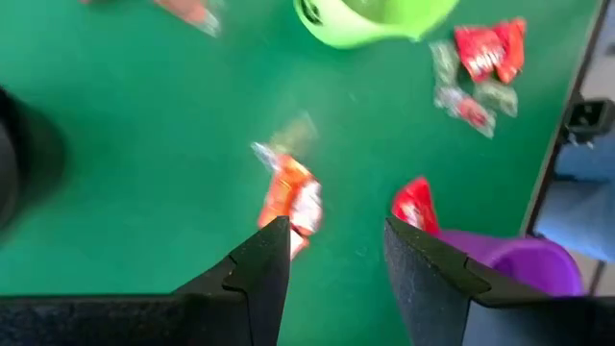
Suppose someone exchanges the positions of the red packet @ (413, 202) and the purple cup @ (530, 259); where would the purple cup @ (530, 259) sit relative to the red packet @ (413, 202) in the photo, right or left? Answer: left
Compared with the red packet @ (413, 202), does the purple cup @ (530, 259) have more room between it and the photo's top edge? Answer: yes
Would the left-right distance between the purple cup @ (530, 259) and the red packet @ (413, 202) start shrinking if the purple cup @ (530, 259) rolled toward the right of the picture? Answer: no
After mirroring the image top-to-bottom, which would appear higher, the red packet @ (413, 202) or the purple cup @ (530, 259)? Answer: the purple cup
